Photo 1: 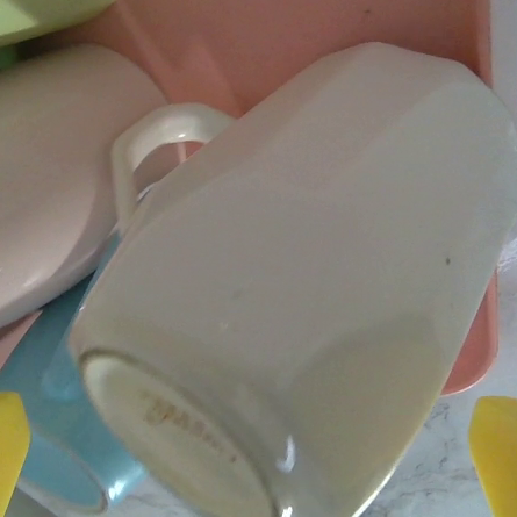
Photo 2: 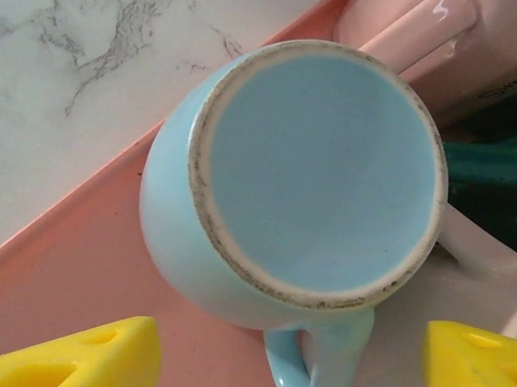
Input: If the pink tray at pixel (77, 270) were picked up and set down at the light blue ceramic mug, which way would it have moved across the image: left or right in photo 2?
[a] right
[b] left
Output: [a]
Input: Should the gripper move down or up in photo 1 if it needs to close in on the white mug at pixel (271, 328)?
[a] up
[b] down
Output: [a]
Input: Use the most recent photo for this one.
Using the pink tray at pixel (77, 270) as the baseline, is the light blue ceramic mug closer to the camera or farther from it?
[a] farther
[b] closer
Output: [b]
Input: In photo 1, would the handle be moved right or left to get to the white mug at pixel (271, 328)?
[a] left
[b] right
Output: [b]
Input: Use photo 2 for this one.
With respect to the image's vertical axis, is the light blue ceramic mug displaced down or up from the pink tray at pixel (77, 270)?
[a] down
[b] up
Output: [b]
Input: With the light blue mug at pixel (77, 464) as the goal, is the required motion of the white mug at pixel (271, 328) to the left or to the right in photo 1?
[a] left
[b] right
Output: [a]
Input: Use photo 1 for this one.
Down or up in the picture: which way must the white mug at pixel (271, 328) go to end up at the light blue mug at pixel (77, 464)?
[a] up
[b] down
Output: [b]
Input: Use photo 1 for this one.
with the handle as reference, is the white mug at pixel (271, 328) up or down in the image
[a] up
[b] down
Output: [b]
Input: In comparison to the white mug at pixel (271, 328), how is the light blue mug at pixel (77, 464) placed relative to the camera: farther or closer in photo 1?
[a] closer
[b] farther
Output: [b]
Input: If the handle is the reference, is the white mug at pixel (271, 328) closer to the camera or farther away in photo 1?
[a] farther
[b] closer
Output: [b]
